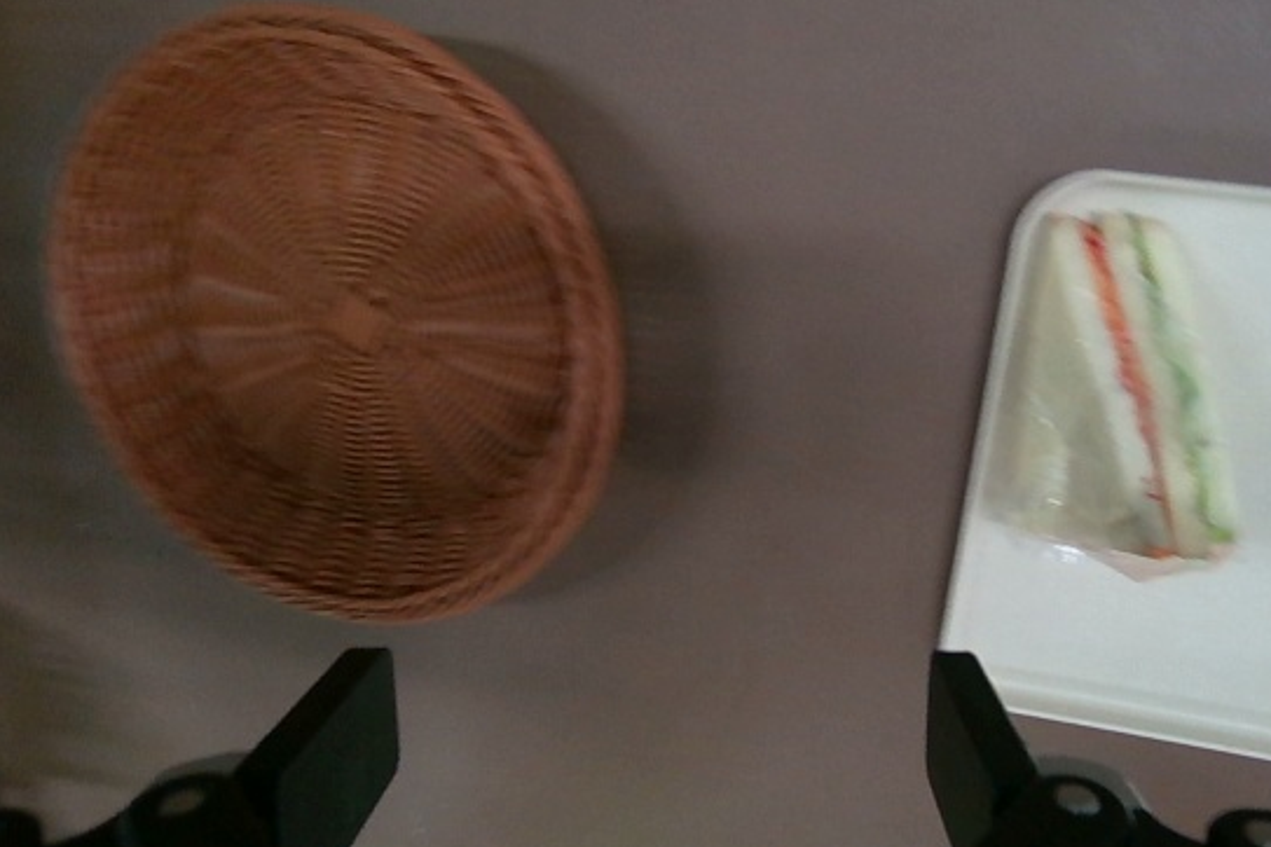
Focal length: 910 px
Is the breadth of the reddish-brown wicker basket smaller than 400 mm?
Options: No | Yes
Yes
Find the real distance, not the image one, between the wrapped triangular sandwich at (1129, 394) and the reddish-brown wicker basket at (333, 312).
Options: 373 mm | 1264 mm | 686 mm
373 mm
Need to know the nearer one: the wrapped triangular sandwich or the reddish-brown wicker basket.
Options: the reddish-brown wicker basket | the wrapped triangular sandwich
the wrapped triangular sandwich
